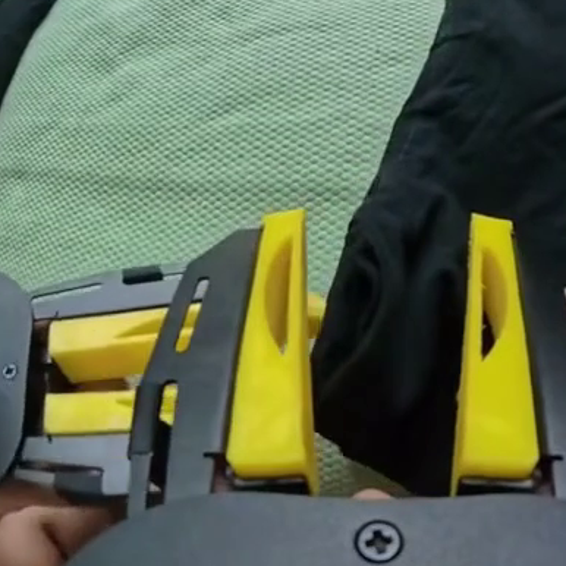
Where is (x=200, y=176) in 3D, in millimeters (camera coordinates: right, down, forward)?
(-67, -81, 317)

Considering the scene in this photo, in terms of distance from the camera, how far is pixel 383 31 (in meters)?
0.290

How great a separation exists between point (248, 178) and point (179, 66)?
147 millimetres

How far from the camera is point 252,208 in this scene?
296mm

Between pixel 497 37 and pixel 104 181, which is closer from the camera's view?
pixel 497 37

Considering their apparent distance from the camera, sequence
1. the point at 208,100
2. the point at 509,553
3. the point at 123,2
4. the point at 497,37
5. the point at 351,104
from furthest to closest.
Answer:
the point at 123,2 → the point at 208,100 → the point at 351,104 → the point at 497,37 → the point at 509,553

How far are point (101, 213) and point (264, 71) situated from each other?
0.183 meters

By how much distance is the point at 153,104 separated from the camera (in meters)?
0.351

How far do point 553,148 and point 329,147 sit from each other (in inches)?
6.69

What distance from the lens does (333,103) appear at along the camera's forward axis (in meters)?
0.291

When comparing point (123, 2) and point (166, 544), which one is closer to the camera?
point (166, 544)

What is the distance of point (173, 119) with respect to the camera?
1.112 ft

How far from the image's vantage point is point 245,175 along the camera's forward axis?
0.998 feet

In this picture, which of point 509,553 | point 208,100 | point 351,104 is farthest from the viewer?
point 208,100

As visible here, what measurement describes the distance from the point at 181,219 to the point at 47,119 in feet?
0.742

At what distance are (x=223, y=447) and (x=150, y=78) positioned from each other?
1.249 ft

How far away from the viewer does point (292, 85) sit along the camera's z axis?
307mm

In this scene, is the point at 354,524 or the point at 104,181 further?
the point at 104,181

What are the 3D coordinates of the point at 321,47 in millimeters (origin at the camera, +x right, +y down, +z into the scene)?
(24, -192, 305)

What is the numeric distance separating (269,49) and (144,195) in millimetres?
161

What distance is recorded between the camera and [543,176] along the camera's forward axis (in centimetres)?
14.6

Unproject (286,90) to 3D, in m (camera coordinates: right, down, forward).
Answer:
(-0.002, -0.152, 0.308)

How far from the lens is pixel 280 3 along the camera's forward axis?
33.2 centimetres
